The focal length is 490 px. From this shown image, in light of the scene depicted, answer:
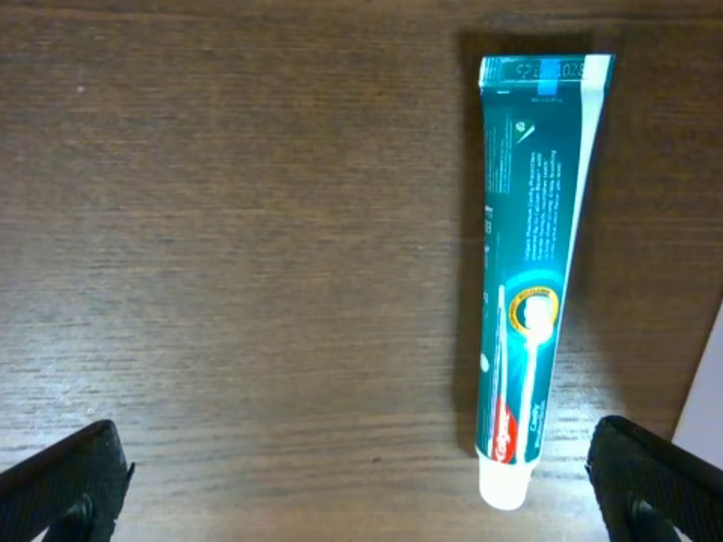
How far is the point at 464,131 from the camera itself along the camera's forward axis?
0.139 meters

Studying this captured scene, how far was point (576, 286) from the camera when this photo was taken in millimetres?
158

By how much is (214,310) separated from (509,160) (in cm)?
10.3

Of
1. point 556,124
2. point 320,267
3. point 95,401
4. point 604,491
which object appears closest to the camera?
point 604,491

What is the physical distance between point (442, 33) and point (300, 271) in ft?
0.262

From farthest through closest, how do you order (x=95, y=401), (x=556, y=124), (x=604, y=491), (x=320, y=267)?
1. (x=95, y=401)
2. (x=320, y=267)
3. (x=556, y=124)
4. (x=604, y=491)

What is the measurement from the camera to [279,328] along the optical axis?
0.164 meters

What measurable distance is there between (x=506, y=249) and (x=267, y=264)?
7.3 cm

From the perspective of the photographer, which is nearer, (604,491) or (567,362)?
(604,491)

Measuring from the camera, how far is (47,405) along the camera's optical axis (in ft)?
0.578

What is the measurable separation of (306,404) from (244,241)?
0.064m

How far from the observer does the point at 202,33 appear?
0.424ft

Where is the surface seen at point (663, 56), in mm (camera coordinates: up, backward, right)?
(58, -131, 82)

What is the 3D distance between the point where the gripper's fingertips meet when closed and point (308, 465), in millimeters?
103

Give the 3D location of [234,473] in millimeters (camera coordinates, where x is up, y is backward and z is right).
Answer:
(-79, -189, -49)

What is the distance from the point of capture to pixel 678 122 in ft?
0.453

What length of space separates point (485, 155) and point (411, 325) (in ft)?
0.199

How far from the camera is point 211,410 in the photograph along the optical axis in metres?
0.177

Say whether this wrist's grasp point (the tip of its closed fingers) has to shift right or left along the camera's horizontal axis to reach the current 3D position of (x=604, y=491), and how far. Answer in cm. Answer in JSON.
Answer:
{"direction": "right", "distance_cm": 4.6}

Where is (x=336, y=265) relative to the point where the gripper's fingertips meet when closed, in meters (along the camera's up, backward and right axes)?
(0.036, -0.060, -0.007)

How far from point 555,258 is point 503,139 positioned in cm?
3.6

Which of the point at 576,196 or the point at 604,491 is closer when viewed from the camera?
the point at 604,491

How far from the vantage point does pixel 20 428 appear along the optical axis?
180mm

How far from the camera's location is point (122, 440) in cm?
18.3

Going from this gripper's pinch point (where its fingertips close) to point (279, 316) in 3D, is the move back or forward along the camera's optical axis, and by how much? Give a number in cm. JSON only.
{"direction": "forward", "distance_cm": 6.7}

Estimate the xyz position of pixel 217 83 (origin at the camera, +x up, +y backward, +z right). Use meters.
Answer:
(0.052, -0.134, -0.040)
